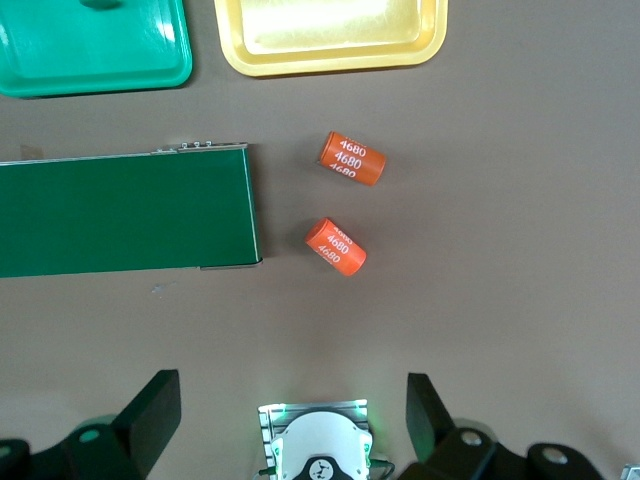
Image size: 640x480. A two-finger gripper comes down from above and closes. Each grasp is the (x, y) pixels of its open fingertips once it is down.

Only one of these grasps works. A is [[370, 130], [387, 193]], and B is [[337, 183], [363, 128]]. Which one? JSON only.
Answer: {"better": "B", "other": "slips"}

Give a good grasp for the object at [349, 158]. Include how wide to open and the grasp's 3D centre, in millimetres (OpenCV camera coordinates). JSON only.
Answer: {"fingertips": [[341, 178], [361, 134]], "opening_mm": 64, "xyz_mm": [39, -113, 519]}

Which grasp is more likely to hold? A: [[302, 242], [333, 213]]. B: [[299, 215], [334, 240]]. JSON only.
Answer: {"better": "A", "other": "finger_hits_object"}

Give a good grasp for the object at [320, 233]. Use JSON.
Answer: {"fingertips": [[314, 261], [358, 225]]}

